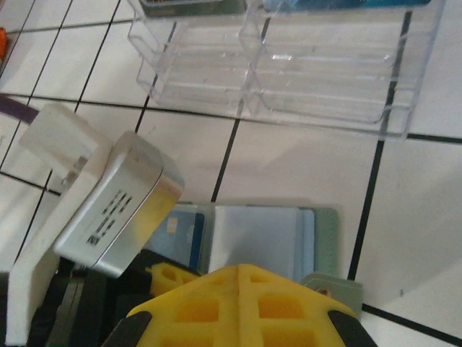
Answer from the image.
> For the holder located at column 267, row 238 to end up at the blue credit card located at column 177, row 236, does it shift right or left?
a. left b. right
a
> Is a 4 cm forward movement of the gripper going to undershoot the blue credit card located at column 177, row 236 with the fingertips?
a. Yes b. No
a
